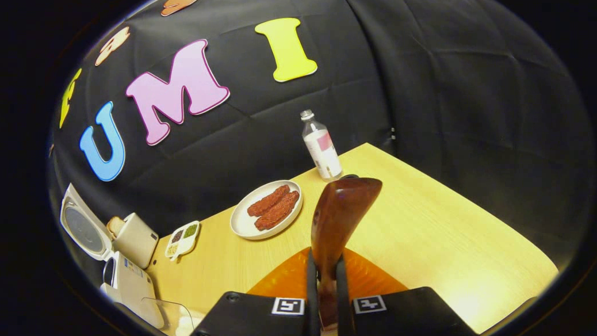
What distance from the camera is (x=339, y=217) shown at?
0.296 feet

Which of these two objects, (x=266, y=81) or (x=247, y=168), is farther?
(x=247, y=168)

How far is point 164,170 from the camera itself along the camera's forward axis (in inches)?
21.94

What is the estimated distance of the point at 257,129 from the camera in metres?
0.604

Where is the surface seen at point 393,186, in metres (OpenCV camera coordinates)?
(0.187, 0.041, 0.330)

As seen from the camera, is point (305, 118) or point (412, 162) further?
point (412, 162)

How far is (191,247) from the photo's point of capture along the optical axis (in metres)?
0.408

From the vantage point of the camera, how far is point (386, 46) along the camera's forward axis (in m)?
0.514

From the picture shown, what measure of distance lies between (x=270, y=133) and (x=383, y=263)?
548mm

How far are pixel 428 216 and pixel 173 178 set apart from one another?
76.3cm

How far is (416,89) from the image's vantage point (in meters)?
0.539

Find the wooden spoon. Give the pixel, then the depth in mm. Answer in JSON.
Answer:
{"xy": [339, 216], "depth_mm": 90}

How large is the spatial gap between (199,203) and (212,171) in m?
0.169

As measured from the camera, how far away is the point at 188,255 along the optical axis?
391 mm

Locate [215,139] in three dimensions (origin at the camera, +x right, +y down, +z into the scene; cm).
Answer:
(-28.4, -10.8, 57.6)

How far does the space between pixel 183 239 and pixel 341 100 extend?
2.550ft

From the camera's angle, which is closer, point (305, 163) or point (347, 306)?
point (347, 306)

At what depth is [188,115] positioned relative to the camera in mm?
519
